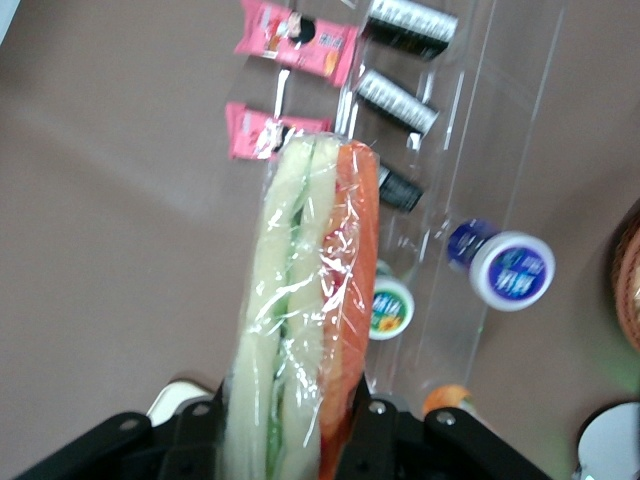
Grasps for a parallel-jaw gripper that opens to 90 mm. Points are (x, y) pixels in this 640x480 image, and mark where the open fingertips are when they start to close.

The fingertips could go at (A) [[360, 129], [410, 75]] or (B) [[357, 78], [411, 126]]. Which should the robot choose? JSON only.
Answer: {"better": "A", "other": "finger_hits_object"}

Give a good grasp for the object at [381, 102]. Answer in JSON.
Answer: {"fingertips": [[376, 130], [404, 80]]}

